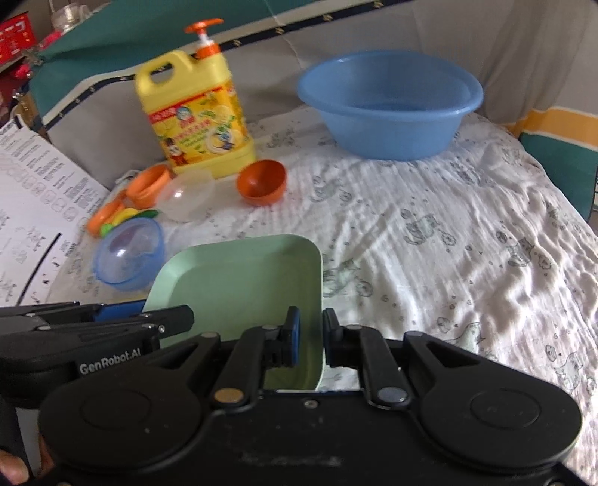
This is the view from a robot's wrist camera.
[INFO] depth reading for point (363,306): 23 centimetres
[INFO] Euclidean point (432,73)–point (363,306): 40 centimetres
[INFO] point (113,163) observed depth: 55 centimetres
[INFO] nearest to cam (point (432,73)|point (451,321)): point (451,321)
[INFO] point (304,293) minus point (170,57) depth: -13 centimetres
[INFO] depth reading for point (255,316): 16 centimetres
